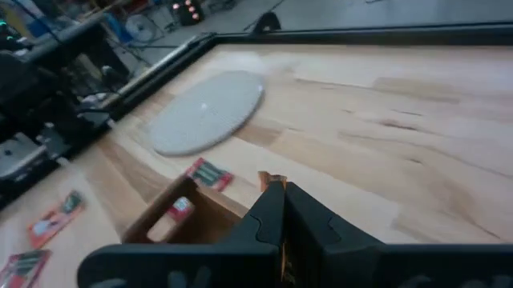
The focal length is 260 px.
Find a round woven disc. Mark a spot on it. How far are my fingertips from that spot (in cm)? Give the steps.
Where the fingertips would meet: pixel (283, 190), depth ≈ 10.9 cm
Round woven disc: pixel (207, 112), depth ≈ 39.5 cm
Forward = object depth - fingertip depth = 39.5 - 10.9 = 28.6 cm
Right of the fingertips ≈ -8.7 cm
Down from the fingertips ≈ -6.9 cm
Total distance = sqrt(forward^2 + right^2 + down^2) = sqrt(28.6^2 + (-8.7)^2 + (-6.9)^2) = 30.7 cm
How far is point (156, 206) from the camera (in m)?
0.201
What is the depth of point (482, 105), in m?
0.232
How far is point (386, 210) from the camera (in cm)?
19.9
